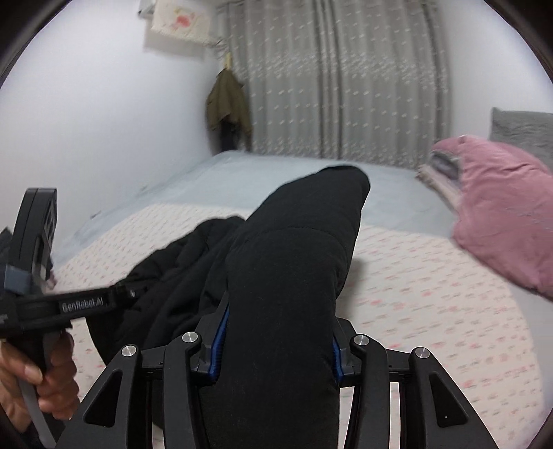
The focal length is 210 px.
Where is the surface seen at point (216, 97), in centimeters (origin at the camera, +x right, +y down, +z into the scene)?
(-66.6, -159.4, 189.9)

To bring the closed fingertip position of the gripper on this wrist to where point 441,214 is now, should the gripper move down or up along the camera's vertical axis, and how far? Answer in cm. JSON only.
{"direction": "up", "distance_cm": 14.6}

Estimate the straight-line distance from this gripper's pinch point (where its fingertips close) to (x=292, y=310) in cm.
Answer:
3.9

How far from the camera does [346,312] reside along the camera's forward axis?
0.322 meters

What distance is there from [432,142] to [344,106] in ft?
3.578

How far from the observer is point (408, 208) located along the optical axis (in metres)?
0.701

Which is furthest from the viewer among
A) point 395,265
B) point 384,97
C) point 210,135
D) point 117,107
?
point 210,135

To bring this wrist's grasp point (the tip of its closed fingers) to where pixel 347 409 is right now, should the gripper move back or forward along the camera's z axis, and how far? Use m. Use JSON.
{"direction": "forward", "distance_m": 0.055}

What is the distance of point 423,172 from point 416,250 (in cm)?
89.2

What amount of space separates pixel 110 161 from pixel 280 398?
182.2 centimetres

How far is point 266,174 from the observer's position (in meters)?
1.115

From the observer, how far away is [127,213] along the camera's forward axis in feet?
2.585

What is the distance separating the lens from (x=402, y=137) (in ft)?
6.135

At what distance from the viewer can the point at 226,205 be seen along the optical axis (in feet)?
2.530

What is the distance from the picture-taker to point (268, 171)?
1174mm

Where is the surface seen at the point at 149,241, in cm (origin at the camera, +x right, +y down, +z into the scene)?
(-39.6, 0.0, 58.1)

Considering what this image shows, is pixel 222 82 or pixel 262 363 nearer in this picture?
pixel 262 363

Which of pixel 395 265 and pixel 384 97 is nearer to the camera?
pixel 395 265

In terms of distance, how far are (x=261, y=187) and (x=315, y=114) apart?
1683 mm

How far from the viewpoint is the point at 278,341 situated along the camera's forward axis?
81mm

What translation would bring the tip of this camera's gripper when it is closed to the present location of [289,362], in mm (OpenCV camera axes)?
(4, 11, -54)

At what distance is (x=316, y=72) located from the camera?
1757 mm

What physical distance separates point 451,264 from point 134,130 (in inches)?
82.70

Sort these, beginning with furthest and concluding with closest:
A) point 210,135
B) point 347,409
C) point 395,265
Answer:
point 210,135
point 395,265
point 347,409

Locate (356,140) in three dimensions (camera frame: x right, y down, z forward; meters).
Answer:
(0.892, -1.132, 2.083)

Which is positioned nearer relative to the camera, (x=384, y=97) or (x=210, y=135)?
(x=384, y=97)

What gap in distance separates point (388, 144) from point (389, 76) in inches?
32.79
